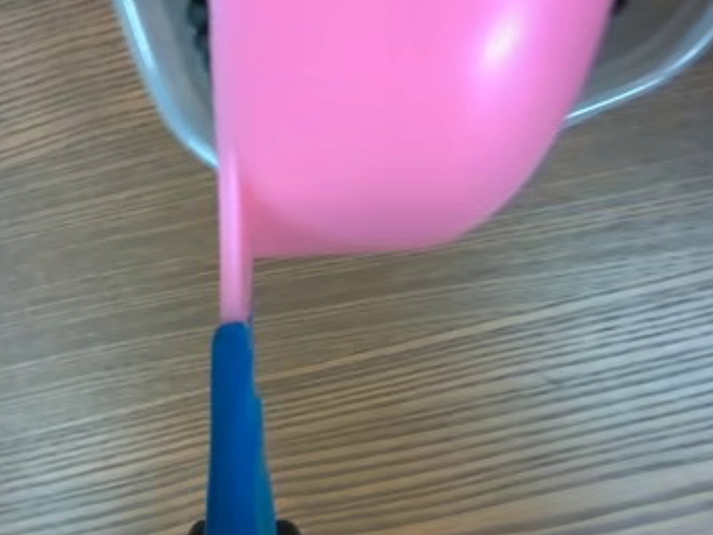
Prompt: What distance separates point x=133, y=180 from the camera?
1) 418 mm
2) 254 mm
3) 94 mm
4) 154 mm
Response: 2) 254 mm

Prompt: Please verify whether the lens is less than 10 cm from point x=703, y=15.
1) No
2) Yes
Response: 1) No

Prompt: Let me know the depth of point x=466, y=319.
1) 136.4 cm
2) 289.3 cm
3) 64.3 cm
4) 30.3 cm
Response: 4) 30.3 cm

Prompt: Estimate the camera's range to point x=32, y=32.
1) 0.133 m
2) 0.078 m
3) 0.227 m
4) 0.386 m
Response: 3) 0.227 m

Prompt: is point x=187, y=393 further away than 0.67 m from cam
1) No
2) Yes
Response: 1) No

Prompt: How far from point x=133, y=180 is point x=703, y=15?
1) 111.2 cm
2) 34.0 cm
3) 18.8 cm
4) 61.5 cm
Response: 3) 18.8 cm

